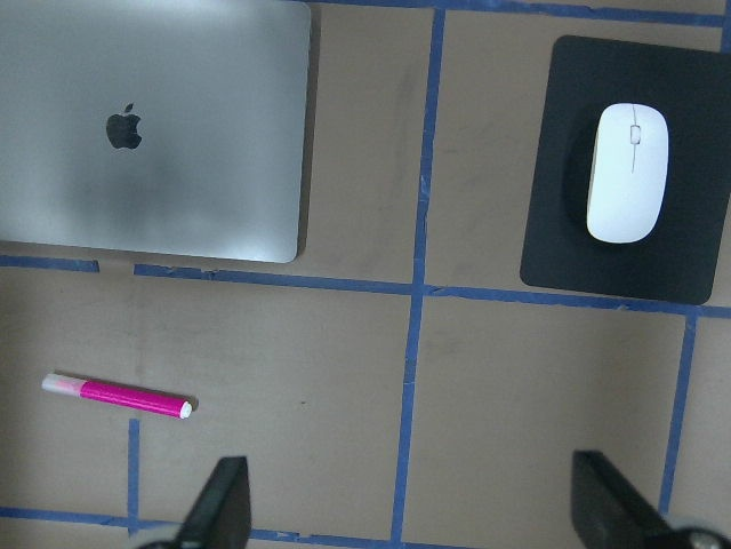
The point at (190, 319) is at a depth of four hundred seventy-two millimetres.
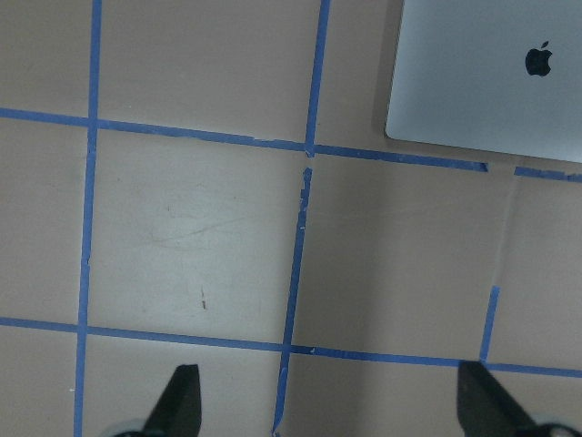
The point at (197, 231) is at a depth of four hundred eighty-two millimetres.
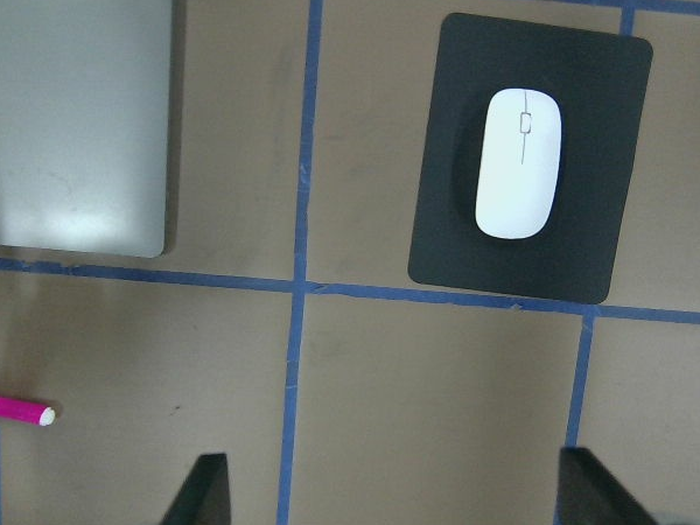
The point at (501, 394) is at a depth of four hundred fifty-one millimetres.
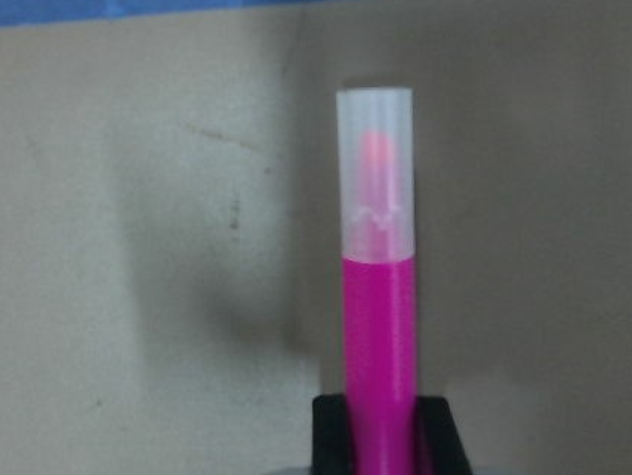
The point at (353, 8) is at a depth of one hundred fifty-six millimetres.
